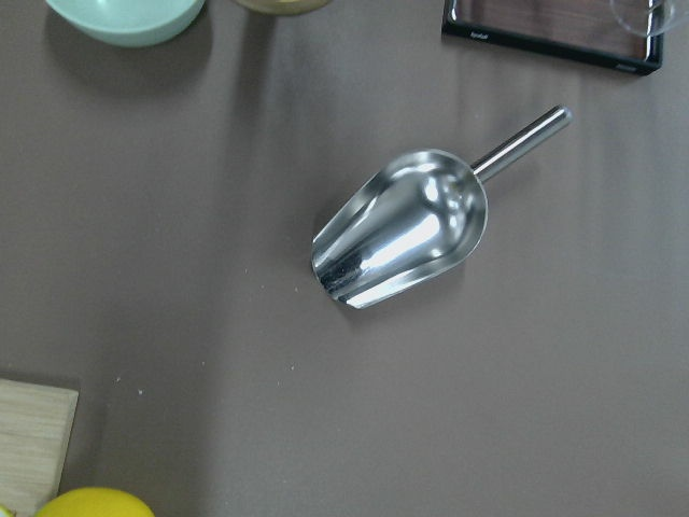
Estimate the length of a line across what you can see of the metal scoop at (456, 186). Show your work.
Actual span ≈ 23.6 cm
Opposite edges: (327, 290), (557, 107)
Span in the image = sqrt((557 - 327)^2 + (290 - 107)^2) = 294 px
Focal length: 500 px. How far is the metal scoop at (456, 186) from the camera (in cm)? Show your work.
Distance = focal length * actual span / span in the image = 500 * 23.6 / 294 = 40.1 cm
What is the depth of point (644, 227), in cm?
45.8
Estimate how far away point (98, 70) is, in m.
0.413
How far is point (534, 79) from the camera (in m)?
0.465
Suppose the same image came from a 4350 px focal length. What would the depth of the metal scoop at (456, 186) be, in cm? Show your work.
Distance = focal length * actual span / span in the image = 4350 * 23.6 / 294 = 349.2 cm
